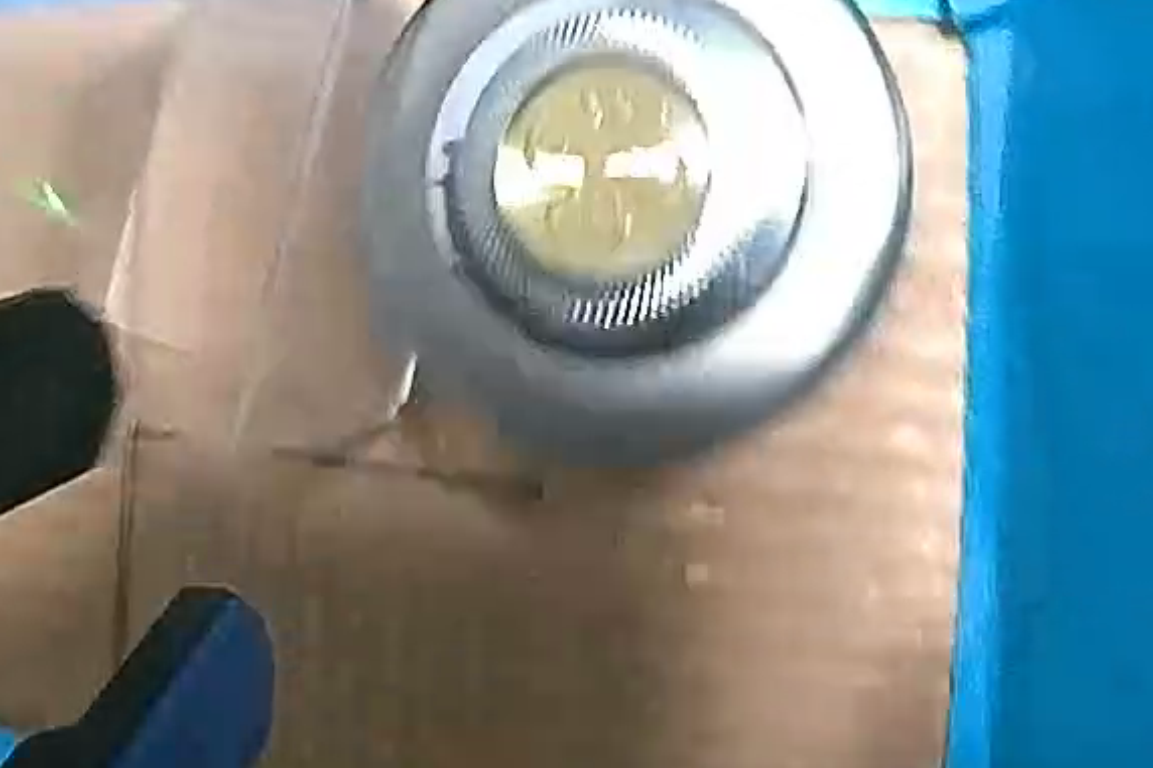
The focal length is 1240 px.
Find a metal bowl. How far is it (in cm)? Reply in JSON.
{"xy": [637, 148], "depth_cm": 14.2}
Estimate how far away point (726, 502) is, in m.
0.195
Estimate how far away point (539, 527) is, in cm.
20.0
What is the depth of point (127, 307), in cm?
21.1
